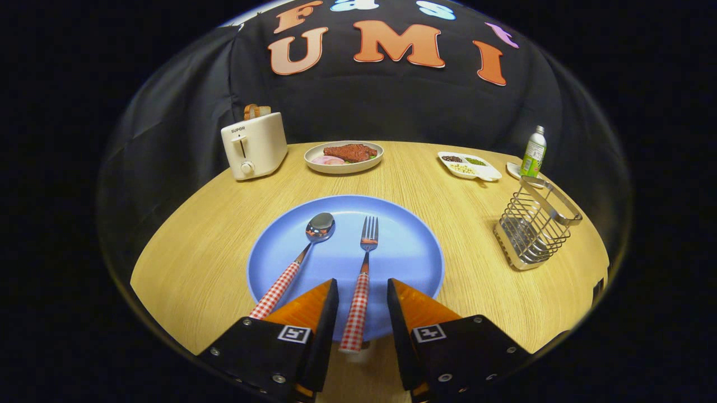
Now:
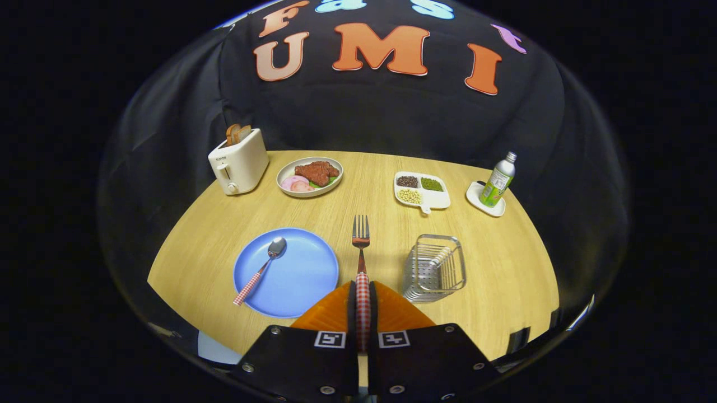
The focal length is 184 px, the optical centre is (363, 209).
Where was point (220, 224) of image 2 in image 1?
[229, 210]
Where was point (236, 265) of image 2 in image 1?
[252, 254]
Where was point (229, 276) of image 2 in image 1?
[241, 270]
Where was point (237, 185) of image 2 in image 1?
[254, 165]
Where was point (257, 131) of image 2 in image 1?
[278, 113]
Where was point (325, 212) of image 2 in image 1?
[376, 186]
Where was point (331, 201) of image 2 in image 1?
[379, 177]
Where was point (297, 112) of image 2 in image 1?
[315, 104]
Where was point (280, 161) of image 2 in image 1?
[301, 149]
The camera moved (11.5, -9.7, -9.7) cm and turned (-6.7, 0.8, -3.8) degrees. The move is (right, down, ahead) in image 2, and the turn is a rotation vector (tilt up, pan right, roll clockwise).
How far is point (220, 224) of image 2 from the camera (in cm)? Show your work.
Same point in image 1: (229, 210)
Lens distortion: too large to triangulate
Depth ~ 38.6 cm
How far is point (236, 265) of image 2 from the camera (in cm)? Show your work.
Same point in image 1: (252, 254)
Lens distortion: too large to triangulate
Depth ~ 27.6 cm
